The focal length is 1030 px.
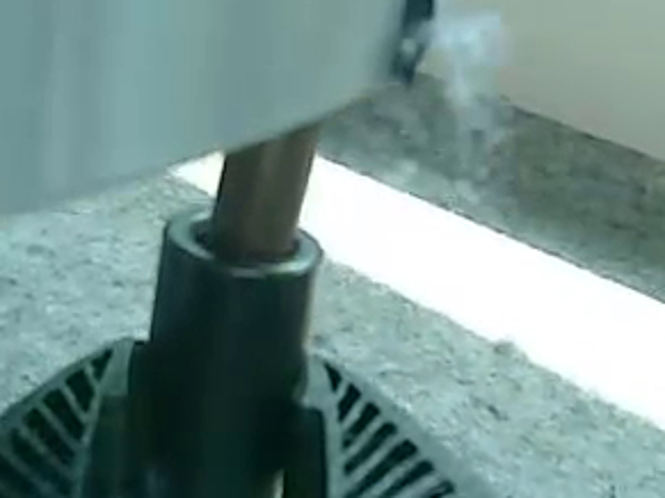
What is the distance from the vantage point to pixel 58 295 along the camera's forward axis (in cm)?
33.7

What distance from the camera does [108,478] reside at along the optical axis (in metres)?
0.113

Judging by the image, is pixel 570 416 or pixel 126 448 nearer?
pixel 126 448

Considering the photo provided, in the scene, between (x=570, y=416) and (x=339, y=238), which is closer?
(x=570, y=416)

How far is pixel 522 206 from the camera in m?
0.428

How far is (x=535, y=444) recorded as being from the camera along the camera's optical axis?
31.7cm

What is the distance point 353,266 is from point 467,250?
0.159 feet

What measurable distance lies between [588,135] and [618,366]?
165mm

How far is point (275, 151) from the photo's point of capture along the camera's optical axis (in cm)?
10.8

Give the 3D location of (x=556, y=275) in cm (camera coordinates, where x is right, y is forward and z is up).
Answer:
(8.3, 39.1, -0.9)

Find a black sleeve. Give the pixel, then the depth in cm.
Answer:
(227, 368), 11.5 cm

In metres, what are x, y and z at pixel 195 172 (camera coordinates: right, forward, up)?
(-0.055, 0.411, 0.031)

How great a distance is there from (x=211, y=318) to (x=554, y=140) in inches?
15.27

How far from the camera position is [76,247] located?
359 millimetres

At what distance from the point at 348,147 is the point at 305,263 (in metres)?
0.336

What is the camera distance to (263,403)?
11.8 cm

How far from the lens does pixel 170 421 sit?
0.390ft

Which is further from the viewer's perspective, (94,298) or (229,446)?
(94,298)
